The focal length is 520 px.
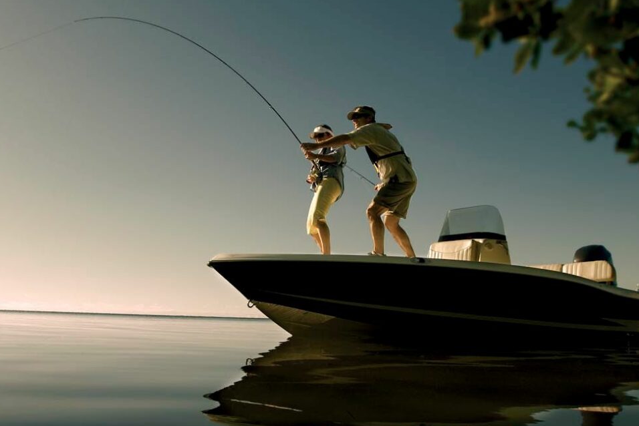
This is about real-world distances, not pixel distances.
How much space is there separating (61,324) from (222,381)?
19049mm

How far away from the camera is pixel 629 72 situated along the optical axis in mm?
1455

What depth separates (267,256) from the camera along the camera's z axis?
251 inches

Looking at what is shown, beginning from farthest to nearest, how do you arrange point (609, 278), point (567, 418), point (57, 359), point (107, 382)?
1. point (609, 278)
2. point (57, 359)
3. point (107, 382)
4. point (567, 418)

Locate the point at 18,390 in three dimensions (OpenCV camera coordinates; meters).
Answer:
(-2.14, 1.26, 3.44)

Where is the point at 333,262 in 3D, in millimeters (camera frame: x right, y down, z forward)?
(146, 602, 6319)

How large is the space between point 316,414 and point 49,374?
300cm

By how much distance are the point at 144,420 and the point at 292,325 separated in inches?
206

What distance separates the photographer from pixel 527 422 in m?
2.77

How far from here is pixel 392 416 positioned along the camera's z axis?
2.72m

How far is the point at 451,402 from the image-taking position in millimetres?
3233

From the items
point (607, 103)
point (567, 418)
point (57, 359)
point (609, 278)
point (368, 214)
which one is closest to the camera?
point (607, 103)

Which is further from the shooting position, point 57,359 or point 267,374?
point 57,359

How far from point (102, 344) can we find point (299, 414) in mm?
7123

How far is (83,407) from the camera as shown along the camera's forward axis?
116 inches

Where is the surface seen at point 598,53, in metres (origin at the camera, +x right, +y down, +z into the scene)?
(0.72, -0.42, 1.46)

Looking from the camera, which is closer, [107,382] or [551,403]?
[551,403]

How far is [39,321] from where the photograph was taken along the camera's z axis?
2569cm

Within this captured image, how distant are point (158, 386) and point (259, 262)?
8.98 feet

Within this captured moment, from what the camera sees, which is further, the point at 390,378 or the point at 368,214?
the point at 368,214

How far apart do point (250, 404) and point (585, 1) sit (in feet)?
8.46

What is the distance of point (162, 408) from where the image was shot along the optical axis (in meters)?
2.98

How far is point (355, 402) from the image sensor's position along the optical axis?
3.07 m
